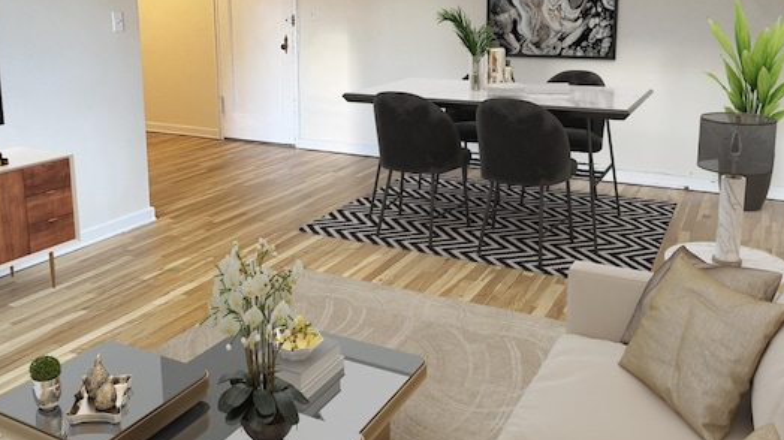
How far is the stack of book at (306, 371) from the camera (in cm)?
213.1
